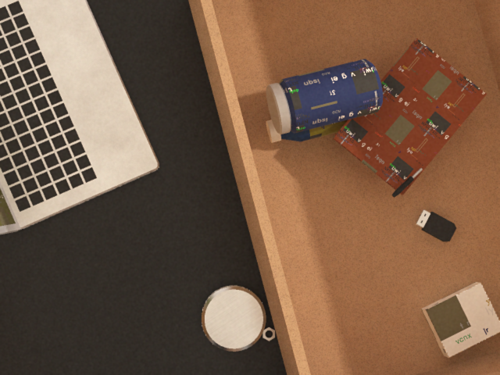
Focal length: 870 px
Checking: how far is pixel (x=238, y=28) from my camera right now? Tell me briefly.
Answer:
Close to 119.9 centimetres.
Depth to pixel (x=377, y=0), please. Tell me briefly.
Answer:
Close to 121.3 centimetres.
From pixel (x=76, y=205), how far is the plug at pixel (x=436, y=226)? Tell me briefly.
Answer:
It's about 48.8 centimetres.
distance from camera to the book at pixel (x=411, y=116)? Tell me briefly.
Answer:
Its depth is about 113.9 centimetres.
